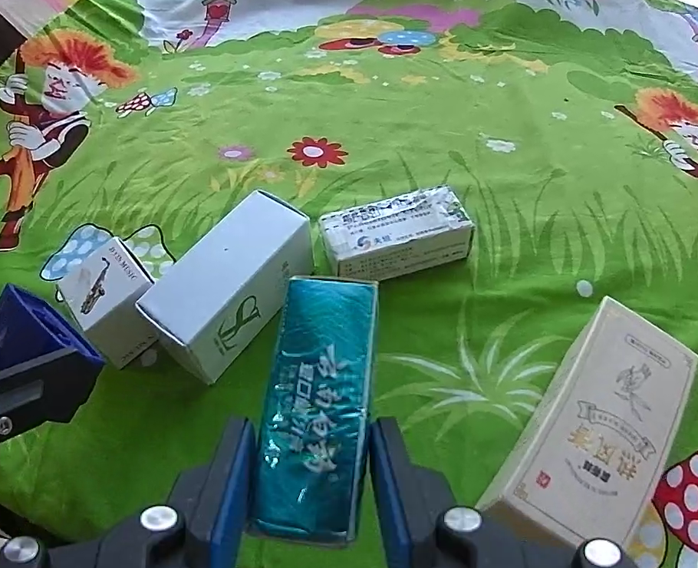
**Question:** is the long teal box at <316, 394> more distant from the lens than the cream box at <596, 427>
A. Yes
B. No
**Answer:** B. No

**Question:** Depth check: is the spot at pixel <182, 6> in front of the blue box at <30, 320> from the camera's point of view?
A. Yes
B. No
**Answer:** B. No

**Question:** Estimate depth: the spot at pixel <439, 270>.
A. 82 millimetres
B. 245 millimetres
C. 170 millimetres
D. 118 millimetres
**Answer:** B. 245 millimetres

